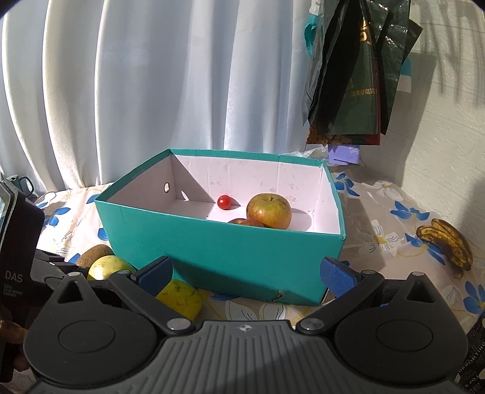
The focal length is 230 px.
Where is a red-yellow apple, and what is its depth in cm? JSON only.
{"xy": [270, 208], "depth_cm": 33.1}
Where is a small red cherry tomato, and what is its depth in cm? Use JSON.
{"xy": [224, 201], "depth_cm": 41.8}
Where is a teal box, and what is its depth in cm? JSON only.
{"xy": [243, 268], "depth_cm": 22.8}
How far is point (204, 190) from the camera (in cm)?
43.7
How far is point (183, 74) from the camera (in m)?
0.479
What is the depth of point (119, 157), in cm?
51.3
